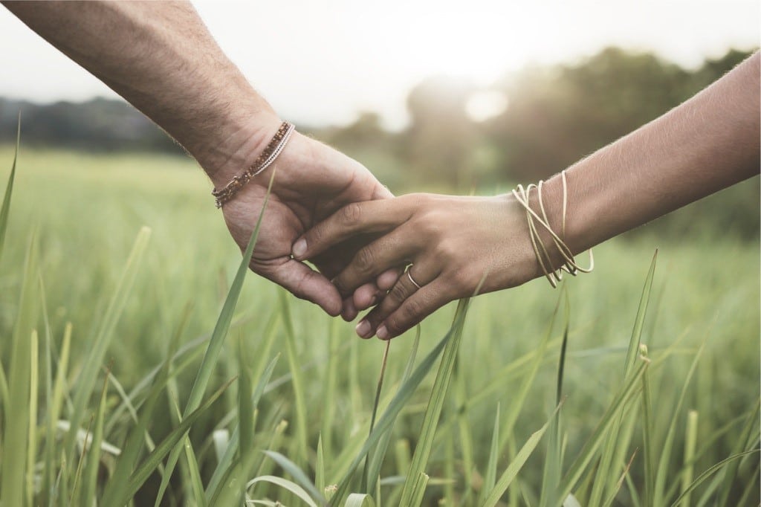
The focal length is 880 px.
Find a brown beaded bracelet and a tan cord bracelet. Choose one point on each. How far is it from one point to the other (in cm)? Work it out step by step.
Brown beaded bracelet: at (256, 165), depth ~ 60.0 cm
Tan cord bracelet: at (557, 241), depth ~ 55.7 cm
Gap across the image ~ 20.4 cm
Depth gap = 60.0 - 55.7 = 4.3 cm
Distance = sqrt(gap across the image**2 + depth gap**2) = sqrt(20.4**2 + 4.3**2) = 20.8 cm
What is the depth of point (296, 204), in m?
0.639
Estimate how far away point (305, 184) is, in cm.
61.8
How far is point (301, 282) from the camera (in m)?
0.627
